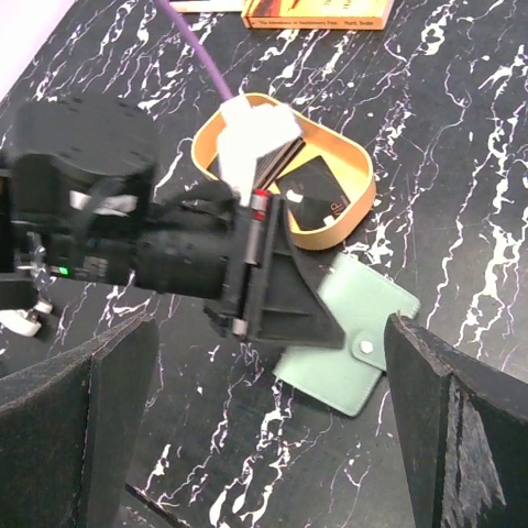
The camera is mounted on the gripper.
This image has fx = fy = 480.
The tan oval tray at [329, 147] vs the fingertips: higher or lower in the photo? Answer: higher
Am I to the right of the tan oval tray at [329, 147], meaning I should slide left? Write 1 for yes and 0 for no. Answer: 0
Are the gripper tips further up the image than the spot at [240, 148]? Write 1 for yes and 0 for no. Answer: 0
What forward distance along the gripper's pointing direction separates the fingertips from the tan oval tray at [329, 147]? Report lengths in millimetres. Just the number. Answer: 309
